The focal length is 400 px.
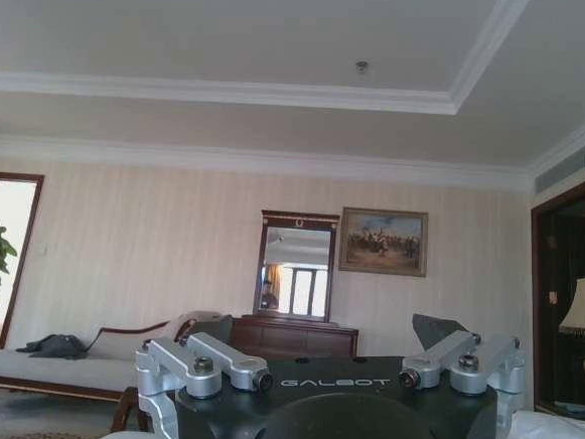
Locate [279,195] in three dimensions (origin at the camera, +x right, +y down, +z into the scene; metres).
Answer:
(-0.125, -0.227, 3.868)

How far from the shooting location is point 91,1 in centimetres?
230.7

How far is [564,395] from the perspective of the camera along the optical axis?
3.037m

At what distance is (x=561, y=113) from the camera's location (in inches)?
107.05

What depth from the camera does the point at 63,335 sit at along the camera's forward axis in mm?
3471

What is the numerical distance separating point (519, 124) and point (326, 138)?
4.928ft

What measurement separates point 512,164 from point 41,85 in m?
4.077

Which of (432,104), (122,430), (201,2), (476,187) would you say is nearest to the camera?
(122,430)

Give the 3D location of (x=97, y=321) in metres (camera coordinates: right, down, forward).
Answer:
(-1.835, 0.963, 3.719)

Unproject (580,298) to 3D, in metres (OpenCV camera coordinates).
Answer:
(1.666, 0.457, 2.222)

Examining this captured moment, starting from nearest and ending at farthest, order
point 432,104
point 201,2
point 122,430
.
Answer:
1. point 122,430
2. point 201,2
3. point 432,104

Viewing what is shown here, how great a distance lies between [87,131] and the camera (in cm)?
387.3

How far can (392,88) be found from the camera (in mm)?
2852

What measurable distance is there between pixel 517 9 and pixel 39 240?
4313 mm

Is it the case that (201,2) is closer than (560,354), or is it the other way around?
(201,2)

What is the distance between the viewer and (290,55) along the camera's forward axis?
260.7 centimetres

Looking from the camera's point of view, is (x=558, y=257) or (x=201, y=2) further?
(x=558, y=257)

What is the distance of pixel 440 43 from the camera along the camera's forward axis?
7.710ft

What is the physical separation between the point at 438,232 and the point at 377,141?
102.9 cm

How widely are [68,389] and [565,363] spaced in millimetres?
3883

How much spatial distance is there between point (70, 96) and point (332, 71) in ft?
6.876

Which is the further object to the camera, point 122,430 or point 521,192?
point 521,192

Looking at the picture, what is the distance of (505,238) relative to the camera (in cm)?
358.6
